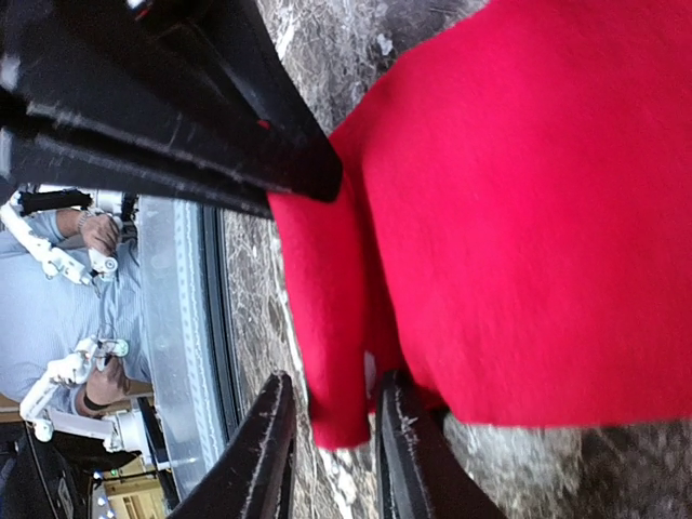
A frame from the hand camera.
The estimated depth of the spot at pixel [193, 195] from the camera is 7.7 cm.
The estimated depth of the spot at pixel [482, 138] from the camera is 6.1 cm.
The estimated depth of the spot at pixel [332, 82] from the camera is 10.8 cm.
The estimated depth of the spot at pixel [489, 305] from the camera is 6.2 cm.
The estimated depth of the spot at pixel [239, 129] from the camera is 6.7 cm.
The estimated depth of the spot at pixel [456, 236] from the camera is 6.7 cm.
